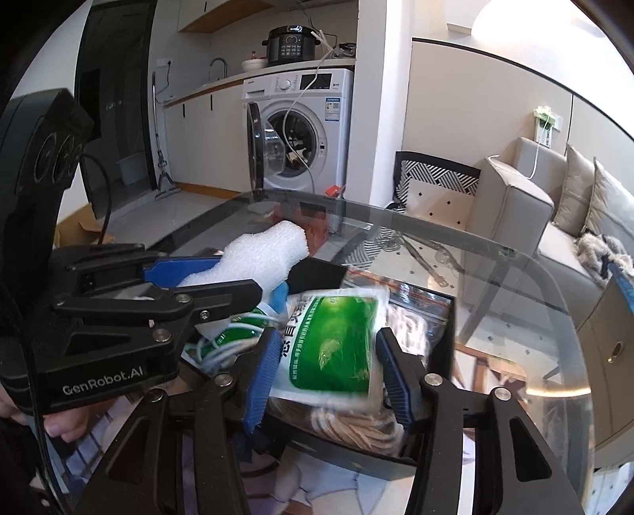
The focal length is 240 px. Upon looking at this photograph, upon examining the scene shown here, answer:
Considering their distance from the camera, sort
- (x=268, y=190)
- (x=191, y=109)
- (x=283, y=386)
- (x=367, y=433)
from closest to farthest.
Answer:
(x=367, y=433)
(x=283, y=386)
(x=268, y=190)
(x=191, y=109)

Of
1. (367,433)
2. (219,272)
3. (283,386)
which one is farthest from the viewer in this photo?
(219,272)

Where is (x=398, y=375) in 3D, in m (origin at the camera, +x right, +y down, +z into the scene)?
(0.026, 0.038, 0.083)

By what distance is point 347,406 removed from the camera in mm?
101

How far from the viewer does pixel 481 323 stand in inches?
10.41

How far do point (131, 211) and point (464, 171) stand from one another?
259.8cm

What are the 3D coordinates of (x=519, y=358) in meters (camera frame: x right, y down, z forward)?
(0.225, 0.099, 0.208)

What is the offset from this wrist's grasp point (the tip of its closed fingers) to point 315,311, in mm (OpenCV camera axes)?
(-9, -16, 6)

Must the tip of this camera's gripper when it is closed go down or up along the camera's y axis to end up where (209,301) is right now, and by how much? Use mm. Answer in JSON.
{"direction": "up", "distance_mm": 23}

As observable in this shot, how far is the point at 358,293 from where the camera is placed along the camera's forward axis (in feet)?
0.475

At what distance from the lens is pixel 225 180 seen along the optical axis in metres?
1.561

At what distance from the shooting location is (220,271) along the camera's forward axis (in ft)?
0.446

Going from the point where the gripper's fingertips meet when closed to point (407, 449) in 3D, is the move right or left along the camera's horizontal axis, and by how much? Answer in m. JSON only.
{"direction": "right", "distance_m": 0.036}

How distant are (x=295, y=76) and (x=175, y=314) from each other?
119.2cm

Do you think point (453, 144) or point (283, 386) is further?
point (453, 144)

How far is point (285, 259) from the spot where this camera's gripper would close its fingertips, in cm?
5.8

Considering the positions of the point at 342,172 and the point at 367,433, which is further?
the point at 342,172

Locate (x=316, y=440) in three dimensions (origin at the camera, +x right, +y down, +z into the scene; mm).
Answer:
(-6, 75, 91)

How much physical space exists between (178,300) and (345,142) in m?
1.085

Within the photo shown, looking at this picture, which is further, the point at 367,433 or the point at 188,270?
the point at 188,270

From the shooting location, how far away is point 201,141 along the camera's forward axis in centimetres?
144.1

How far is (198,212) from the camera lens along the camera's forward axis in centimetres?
148.7

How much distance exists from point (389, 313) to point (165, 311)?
0.118 meters

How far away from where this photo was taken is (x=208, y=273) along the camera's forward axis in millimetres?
136

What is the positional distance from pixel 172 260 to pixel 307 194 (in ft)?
1.398

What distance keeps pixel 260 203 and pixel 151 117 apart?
2014mm

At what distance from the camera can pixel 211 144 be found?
141.7 cm
